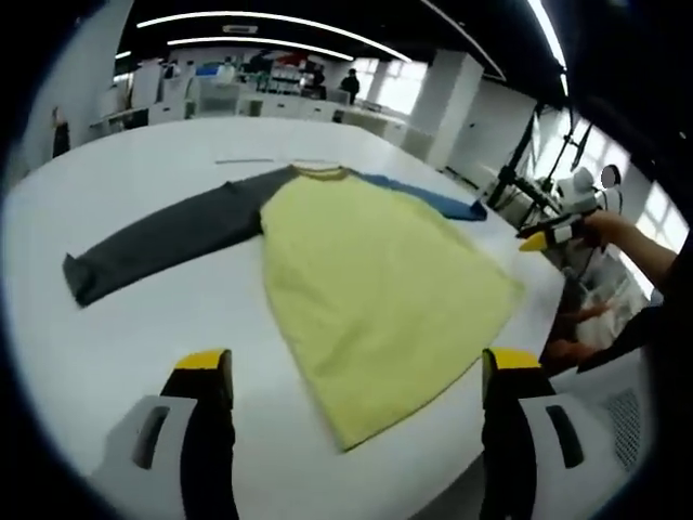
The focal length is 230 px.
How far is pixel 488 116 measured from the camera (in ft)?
11.69

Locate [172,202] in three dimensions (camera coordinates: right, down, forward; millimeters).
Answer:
(-267, -77, 249)

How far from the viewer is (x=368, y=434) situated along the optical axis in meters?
0.12

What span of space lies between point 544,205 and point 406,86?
17.233 feet

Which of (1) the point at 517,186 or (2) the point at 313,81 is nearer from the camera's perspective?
(1) the point at 517,186

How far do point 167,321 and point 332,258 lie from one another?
182 mm

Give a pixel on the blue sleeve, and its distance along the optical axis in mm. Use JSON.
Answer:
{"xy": [433, 198], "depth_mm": 518}

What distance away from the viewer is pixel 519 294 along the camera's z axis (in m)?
0.31

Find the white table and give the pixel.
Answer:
[162,325]

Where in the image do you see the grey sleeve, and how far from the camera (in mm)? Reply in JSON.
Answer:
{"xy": [162, 238], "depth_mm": 194}

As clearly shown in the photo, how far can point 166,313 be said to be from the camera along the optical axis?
141 mm

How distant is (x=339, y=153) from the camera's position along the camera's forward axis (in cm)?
59.9

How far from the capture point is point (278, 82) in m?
4.01

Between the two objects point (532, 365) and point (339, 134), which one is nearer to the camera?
point (532, 365)

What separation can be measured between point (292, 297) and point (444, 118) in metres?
4.43

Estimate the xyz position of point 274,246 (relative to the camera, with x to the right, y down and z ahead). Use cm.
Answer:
(-8.6, -0.9, 23.2)

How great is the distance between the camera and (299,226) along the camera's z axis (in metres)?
0.27

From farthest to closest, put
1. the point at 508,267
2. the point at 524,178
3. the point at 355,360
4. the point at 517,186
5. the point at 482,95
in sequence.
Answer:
the point at 482,95, the point at 517,186, the point at 524,178, the point at 508,267, the point at 355,360

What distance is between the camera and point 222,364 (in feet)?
0.25

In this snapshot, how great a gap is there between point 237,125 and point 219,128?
0.271ft
